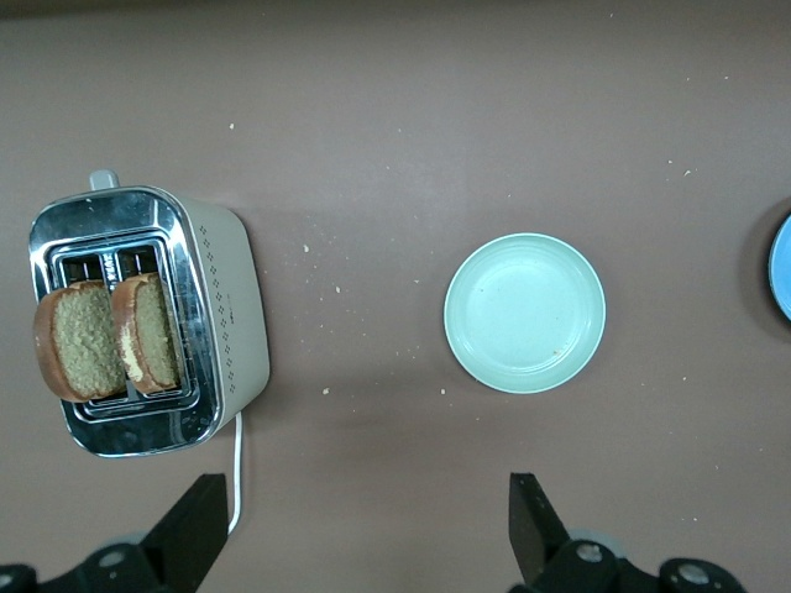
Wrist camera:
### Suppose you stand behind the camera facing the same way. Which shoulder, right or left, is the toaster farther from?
right

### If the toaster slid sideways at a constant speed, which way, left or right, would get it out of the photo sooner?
left

